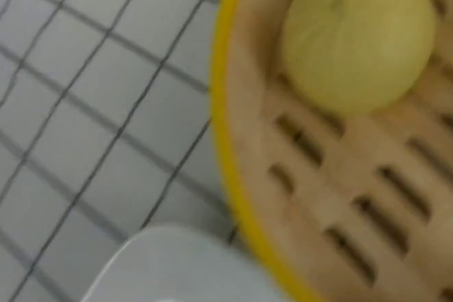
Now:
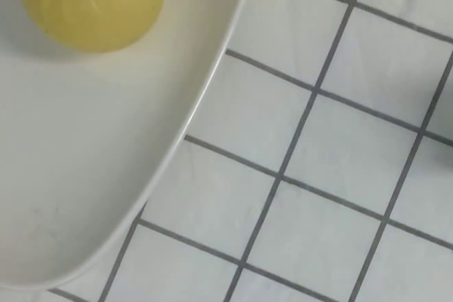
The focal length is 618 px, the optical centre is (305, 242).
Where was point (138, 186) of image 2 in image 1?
out of view
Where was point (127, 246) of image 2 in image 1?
out of view
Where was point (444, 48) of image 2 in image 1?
out of view
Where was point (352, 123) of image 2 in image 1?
out of view
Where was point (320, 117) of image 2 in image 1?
out of view
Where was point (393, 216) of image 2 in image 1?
out of view
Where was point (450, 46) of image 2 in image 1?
out of view
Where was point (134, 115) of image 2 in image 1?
out of view
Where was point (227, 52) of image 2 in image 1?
out of view
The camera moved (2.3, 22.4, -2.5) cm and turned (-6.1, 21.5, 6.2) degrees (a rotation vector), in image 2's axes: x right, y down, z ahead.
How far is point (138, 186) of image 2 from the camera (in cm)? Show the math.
Same point in image 1: out of view, so can't triangulate
Depth by eye ≈ 24.9 cm
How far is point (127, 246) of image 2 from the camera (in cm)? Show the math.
Same point in image 1: out of view, so can't triangulate
Depth by eye ≈ 25.2 cm
